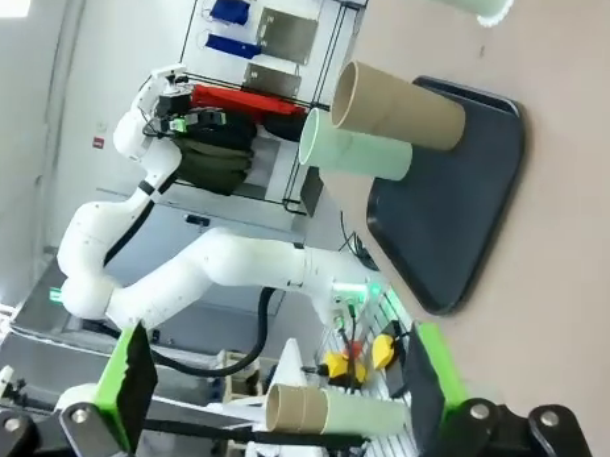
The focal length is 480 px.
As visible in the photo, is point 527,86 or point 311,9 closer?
point 527,86

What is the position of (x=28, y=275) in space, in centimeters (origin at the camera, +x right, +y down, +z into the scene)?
(-278.1, 50.4, 424.7)

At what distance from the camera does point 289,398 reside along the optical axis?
0.767m

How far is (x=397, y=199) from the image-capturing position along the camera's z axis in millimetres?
728

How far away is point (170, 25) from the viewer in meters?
3.905

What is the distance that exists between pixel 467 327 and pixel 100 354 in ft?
11.918

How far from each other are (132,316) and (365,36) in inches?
32.50

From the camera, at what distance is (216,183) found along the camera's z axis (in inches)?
165.28

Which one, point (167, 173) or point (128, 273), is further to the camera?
point (128, 273)

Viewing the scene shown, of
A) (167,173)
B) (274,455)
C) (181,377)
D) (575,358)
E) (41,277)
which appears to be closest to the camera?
(575,358)

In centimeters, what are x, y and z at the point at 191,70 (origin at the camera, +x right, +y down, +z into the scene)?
(-101.6, -143.5, 408.3)

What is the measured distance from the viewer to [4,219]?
133.77 inches

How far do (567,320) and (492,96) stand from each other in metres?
0.267

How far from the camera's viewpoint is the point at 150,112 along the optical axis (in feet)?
3.231

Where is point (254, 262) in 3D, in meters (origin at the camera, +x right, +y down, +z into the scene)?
(-0.105, 0.073, 1.000)

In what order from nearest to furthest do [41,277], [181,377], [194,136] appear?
[181,377], [194,136], [41,277]

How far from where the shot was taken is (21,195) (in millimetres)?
3621

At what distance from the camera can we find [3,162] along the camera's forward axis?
3116 millimetres

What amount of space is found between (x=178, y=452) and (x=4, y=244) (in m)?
2.258

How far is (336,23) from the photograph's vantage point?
407.8 centimetres

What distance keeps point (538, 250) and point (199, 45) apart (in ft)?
13.521

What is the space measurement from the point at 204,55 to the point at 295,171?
1.394m

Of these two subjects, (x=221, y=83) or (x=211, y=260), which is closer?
(x=211, y=260)
